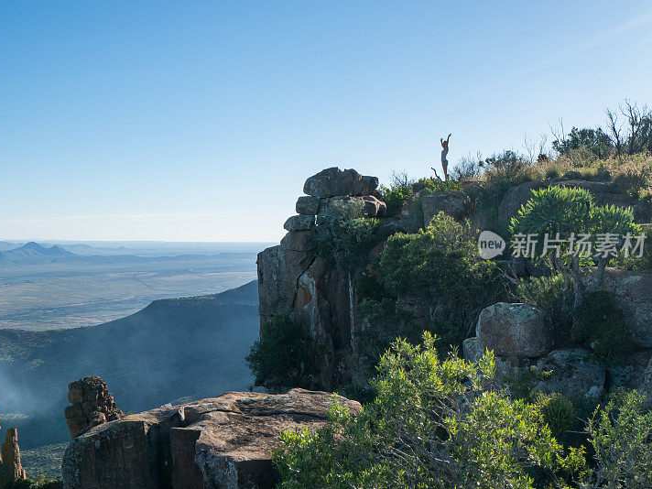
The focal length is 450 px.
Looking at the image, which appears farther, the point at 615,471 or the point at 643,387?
the point at 643,387

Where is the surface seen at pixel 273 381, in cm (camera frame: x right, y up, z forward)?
(-241, -626, 2074)

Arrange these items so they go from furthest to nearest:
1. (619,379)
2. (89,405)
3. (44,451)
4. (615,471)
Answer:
(44,451) → (89,405) → (619,379) → (615,471)

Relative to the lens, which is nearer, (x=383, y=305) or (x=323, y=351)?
(x=383, y=305)

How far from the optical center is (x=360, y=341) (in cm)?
1776

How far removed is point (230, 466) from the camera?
5637 millimetres

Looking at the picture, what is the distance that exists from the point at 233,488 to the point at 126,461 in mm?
2067

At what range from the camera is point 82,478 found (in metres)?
6.56

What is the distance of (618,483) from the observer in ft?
14.1

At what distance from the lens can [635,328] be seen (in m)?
9.53

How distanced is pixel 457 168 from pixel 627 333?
20.7m

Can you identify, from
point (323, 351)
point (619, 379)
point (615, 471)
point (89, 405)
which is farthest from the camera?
point (323, 351)

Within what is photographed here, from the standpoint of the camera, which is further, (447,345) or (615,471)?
(447,345)

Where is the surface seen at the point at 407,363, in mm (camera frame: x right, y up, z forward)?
(906, -1327, 5113)

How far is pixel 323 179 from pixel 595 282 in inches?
582

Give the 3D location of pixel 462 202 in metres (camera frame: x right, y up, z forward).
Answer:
(5.78, 1.76, 19.35)

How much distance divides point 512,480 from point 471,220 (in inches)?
602

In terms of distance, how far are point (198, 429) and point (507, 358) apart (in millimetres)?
6889

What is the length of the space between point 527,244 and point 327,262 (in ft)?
37.9

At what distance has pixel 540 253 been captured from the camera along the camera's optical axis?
396 inches

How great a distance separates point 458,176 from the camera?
90.2 ft

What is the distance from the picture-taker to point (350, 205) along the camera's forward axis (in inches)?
839

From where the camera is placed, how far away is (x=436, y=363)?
4.72 m
